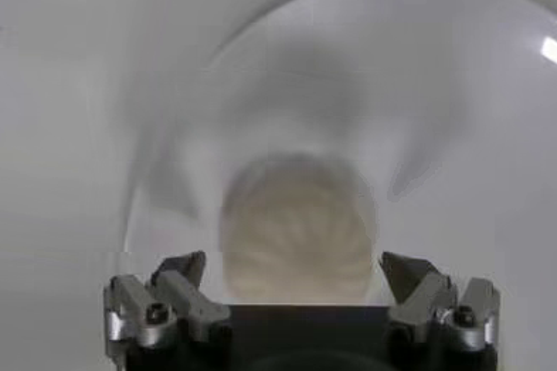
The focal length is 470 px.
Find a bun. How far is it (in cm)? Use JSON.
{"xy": [299, 230], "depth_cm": 25.3}
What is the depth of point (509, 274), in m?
0.27
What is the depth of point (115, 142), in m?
0.25
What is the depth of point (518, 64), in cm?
25.5
